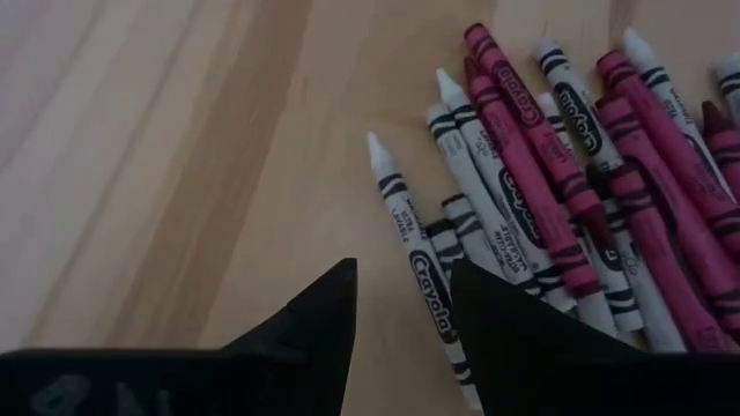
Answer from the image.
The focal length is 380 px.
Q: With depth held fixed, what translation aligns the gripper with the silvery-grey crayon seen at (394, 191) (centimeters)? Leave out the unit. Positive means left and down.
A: [0.3, -2.0]
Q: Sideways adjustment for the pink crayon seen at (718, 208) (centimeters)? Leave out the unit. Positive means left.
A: -9.7
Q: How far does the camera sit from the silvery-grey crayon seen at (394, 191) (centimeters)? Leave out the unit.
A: 12.3
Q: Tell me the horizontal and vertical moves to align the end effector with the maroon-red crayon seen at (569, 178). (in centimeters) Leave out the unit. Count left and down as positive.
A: [-5.1, -2.5]
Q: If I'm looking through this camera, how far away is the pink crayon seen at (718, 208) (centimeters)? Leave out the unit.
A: 11.5
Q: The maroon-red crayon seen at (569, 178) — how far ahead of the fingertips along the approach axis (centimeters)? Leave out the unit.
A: 1.7
